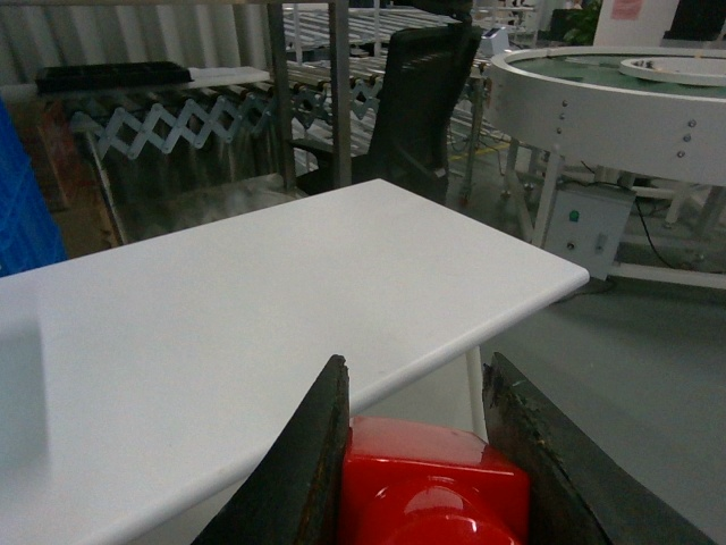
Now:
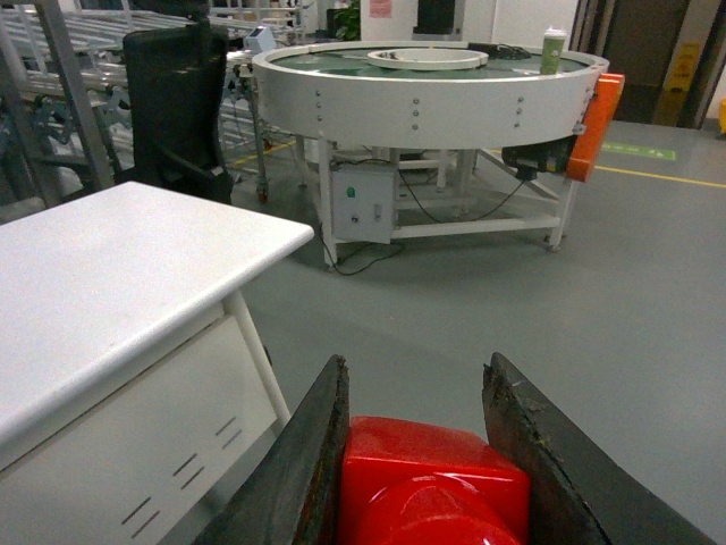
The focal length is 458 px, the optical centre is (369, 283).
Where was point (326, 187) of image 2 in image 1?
[546, 206]
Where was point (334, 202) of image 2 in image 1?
[550, 223]
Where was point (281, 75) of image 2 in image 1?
[524, 80]
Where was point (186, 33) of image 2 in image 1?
[448, 32]
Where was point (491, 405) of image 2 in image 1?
on the gripper
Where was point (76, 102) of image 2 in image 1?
[339, 94]
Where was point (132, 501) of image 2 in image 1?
hidden
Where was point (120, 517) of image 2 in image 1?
hidden
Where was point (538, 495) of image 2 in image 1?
on the gripper
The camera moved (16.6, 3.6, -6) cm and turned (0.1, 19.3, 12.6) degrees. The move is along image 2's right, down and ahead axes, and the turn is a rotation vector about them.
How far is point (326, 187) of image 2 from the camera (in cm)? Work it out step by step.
In image 1: (546, 206)
Lens distortion: small
Without the rotation = (546, 206) rotated by (-0.1, -19.3, -12.6) degrees = (366, 193)
Shift in x = 366 − 326 = 40 px
Pixels from centre = 366 − 369 = -3 px
Depth = (focal length × move right − pixels from centre × move ahead) ÷ shift = (458 × 16.6 − (-3) × (-6)) ÷ 40 = (7602.8 − 18) ÷ 40 = 7584.8 ÷ 40 = 189.6 cm
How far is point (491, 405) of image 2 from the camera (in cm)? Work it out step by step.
In image 1: it moves with the camera, so can't triangulate
Estimated depth ≈ 9.9 cm
